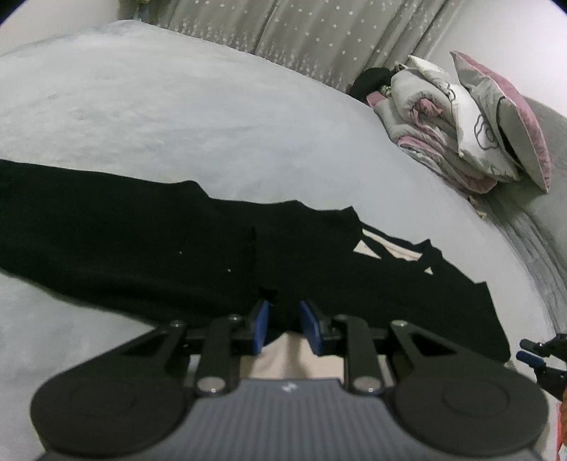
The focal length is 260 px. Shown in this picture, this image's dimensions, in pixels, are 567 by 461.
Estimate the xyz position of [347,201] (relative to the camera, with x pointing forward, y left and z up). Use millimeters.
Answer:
(358, -80, 57)

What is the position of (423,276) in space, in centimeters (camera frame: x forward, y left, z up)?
(30.2, -17.0, -4.4)

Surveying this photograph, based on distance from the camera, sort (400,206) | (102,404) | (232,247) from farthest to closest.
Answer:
(400,206) → (232,247) → (102,404)

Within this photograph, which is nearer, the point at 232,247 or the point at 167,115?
the point at 232,247

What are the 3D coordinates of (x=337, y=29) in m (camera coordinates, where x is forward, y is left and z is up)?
(1.709, -0.412, 1.856)

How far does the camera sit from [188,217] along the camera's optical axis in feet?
0.662

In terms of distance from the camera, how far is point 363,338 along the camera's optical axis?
0.085 m

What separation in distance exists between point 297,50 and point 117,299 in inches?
95.95

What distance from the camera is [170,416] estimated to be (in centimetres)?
4.4

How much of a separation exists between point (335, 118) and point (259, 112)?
310mm

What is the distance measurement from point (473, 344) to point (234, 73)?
0.816 m

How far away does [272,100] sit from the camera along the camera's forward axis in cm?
55.7

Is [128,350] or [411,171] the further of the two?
[411,171]

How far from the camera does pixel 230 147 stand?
32.1 cm

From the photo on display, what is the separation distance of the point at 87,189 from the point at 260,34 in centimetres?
237.6

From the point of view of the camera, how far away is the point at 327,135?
1.757 ft

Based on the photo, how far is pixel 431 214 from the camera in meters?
0.500

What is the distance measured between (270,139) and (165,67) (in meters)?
0.383

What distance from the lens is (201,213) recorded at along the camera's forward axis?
0.211 metres

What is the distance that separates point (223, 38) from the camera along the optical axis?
175.7 cm

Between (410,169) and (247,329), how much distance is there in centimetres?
73.7

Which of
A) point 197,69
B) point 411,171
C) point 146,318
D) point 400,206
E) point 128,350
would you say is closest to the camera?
point 128,350

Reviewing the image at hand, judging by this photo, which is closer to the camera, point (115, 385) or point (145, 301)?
point (115, 385)
